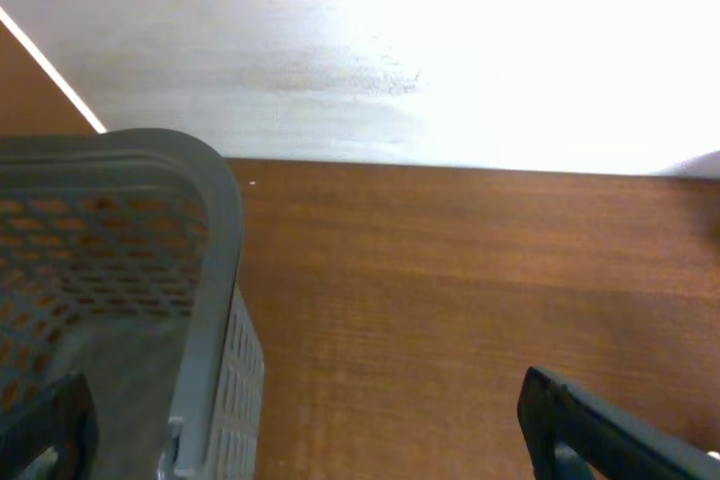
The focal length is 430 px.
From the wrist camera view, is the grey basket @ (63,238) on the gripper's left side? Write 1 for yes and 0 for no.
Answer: 1
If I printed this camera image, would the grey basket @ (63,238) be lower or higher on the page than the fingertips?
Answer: higher
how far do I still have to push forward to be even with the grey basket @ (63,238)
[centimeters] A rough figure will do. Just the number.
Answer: 24
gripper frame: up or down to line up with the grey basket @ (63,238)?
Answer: down
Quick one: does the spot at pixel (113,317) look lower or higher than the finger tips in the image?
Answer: higher
